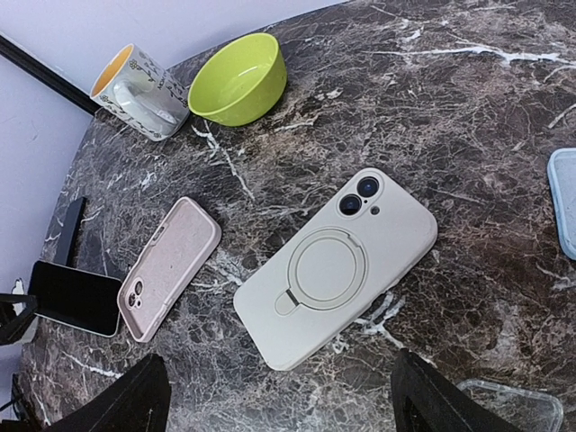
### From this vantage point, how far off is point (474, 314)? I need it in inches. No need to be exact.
6

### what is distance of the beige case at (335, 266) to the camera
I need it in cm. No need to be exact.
20

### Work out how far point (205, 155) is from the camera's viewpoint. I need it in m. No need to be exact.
0.34

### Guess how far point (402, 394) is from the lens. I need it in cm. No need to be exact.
9

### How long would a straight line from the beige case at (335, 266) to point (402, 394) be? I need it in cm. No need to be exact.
12

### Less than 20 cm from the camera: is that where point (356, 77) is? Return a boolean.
False

